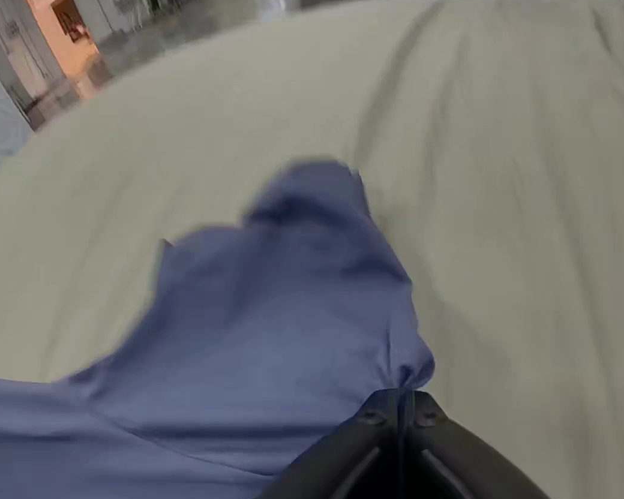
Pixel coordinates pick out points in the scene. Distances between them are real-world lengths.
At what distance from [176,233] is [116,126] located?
34.3 centimetres

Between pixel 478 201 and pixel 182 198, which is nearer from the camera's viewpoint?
pixel 478 201

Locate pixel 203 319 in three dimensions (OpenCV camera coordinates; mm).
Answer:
(-58, 36, 174)

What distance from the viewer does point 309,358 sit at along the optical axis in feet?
0.448

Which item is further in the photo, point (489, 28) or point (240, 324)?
point (489, 28)

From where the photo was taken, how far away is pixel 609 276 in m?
0.128

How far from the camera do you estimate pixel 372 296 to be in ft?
0.474

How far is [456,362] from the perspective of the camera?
13.7cm

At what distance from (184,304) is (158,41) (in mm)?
5026

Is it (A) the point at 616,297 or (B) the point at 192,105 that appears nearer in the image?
(A) the point at 616,297

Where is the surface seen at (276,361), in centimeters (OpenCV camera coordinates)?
(-1.6, 4.7, 14.1)

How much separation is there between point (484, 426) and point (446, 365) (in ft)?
0.106

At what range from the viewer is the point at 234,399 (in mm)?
135

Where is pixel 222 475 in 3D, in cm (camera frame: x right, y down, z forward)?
(-4.2, 9.0, 12.0)

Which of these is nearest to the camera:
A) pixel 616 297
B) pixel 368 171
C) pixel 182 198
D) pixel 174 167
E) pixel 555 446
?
pixel 555 446

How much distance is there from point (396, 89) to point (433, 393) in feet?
0.841

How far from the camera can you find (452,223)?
0.178 metres

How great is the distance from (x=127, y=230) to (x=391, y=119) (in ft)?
0.786

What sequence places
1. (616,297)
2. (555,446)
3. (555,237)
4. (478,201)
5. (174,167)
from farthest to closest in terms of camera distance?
(174,167), (478,201), (555,237), (616,297), (555,446)

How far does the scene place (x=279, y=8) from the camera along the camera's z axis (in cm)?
274.1

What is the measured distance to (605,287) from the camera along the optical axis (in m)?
0.126

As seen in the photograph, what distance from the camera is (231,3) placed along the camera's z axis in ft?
12.350

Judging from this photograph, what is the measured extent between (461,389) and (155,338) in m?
0.156
